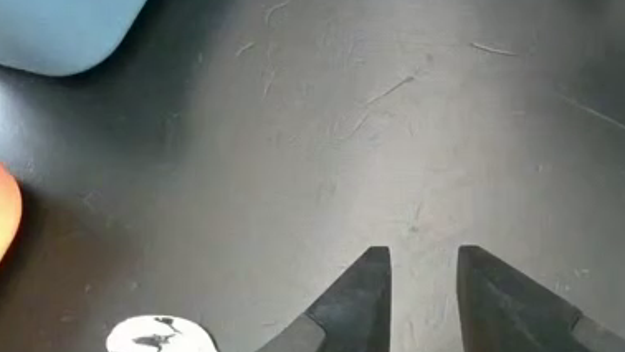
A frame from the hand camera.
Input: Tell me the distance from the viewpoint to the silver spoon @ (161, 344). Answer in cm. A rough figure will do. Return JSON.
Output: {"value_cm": 29}
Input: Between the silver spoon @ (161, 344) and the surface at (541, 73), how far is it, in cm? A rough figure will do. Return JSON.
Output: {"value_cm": 27}
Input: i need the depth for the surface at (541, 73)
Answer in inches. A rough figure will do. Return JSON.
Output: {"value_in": 13}
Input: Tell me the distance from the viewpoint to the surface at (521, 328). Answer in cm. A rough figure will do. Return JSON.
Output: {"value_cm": 7}
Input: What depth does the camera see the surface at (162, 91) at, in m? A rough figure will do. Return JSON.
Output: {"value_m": 0.38}
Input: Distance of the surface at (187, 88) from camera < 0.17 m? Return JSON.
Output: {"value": false}
